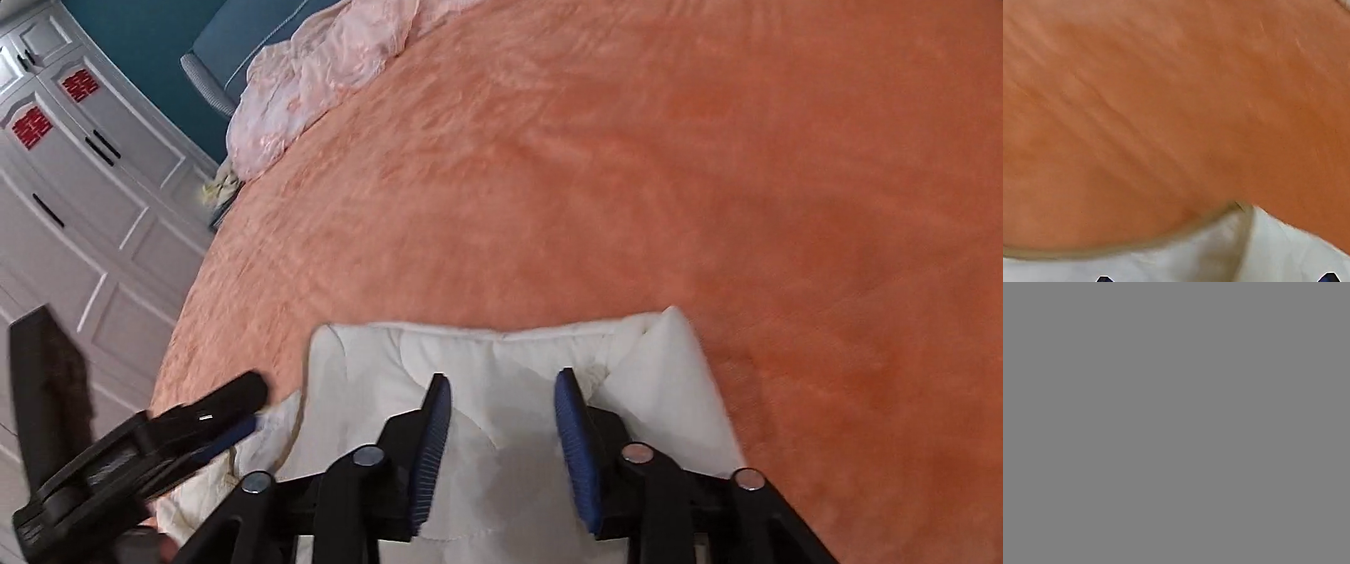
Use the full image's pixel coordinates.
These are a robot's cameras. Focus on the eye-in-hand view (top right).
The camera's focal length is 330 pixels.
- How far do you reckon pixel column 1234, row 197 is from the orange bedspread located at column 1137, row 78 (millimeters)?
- Somewhere around 116 mm.
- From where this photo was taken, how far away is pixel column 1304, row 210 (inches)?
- The depth is 8 in.
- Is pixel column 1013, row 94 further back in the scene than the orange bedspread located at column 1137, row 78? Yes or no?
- No
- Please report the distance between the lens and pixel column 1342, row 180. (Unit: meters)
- The camera is 0.24 m from pixel column 1342, row 180.
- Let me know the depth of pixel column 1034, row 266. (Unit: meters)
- 0.14 m or so.
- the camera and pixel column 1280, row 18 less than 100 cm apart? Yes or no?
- Yes
